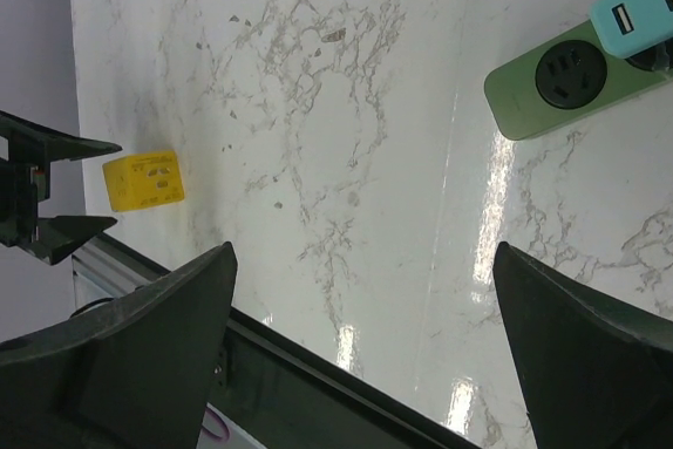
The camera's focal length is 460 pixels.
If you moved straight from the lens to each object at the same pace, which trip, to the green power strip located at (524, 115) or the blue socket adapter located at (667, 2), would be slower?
the green power strip

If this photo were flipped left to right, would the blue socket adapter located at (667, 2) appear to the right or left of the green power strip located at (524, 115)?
left

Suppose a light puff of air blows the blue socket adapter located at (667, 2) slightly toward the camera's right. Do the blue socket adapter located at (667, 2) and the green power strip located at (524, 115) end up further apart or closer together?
further apart

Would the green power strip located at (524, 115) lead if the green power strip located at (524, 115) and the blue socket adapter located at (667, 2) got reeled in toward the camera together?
no

